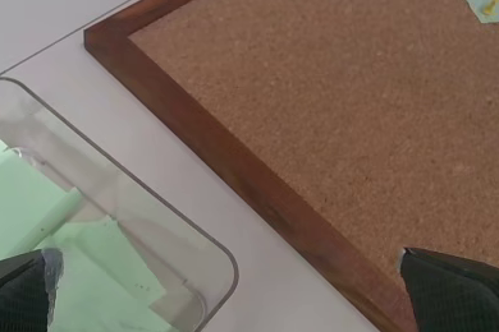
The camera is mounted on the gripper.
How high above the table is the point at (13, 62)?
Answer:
0 mm.
